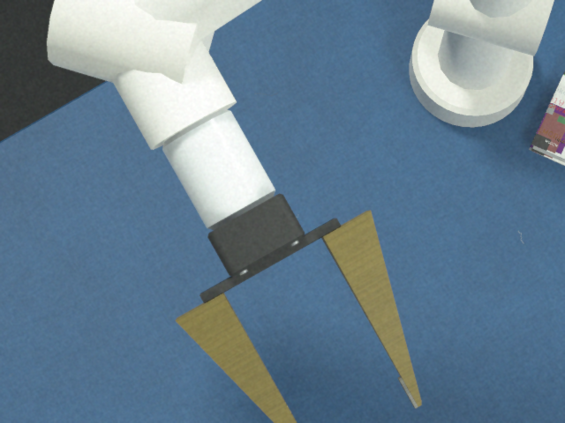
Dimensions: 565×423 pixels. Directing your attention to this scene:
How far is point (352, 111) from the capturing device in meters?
1.31

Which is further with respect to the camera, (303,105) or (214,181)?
(303,105)

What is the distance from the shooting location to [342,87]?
4.325 feet

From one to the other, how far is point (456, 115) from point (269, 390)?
431mm

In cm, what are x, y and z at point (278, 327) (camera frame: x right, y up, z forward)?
(-0.3, -9.2, 125.8)

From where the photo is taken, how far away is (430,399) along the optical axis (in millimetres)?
1243

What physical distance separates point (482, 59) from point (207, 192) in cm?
38.1

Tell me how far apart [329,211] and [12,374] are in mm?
284

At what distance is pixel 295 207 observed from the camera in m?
1.29

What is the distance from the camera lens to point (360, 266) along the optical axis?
0.92 m

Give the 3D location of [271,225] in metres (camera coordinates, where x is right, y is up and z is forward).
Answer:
(-0.006, -0.008, 0.905)

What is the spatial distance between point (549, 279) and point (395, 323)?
37.6 cm

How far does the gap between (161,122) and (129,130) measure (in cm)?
40.0

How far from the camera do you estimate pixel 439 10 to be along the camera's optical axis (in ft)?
3.76

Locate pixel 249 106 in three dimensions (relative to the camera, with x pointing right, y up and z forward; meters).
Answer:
(-0.027, 0.088, 1.312)

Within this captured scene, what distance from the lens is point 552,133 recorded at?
1.29 m

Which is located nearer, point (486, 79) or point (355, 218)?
point (355, 218)

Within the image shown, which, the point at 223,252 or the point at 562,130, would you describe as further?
the point at 562,130

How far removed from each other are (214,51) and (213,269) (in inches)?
7.44

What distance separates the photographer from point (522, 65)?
1289 mm

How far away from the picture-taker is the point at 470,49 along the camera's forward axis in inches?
47.64
